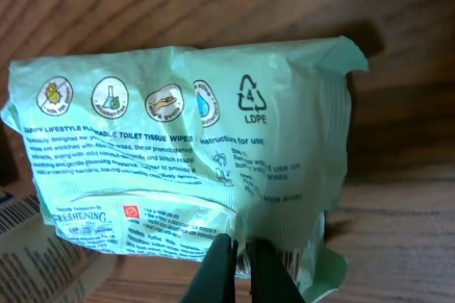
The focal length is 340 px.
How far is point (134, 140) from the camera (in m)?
0.100
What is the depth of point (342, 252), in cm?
11.3
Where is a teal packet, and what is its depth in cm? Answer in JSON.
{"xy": [184, 137], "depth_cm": 9.6}
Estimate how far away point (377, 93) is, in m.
0.090
